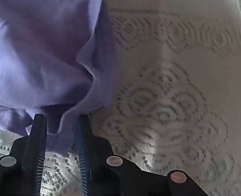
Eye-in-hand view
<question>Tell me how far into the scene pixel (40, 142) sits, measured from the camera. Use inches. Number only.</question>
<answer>3.6</answer>
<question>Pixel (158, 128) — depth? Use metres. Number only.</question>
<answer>0.169</answer>
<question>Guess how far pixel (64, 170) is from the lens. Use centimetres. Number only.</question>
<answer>16.2</answer>
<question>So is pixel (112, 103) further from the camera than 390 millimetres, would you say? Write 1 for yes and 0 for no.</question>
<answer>0</answer>
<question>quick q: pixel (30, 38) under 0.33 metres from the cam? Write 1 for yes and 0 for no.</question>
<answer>1</answer>
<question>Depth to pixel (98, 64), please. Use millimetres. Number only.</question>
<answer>160</answer>
